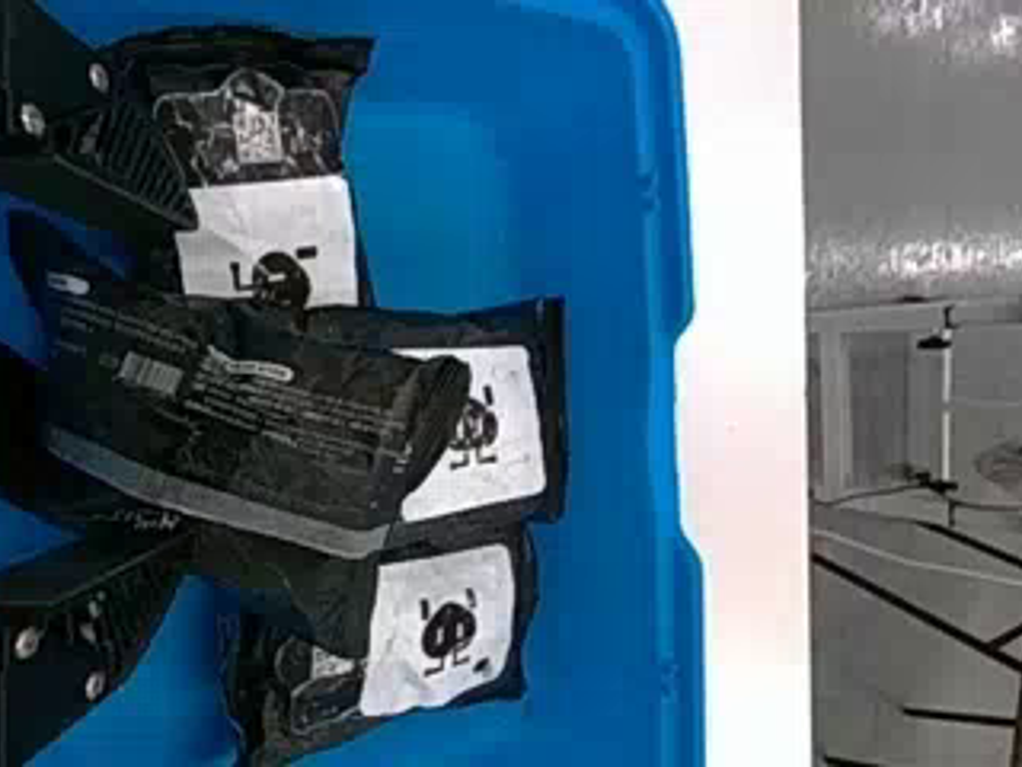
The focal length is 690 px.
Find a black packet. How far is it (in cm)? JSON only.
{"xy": [311, 698], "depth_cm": 22.5}
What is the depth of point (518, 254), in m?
0.29
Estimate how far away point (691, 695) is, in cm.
25.8
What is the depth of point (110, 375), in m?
0.17
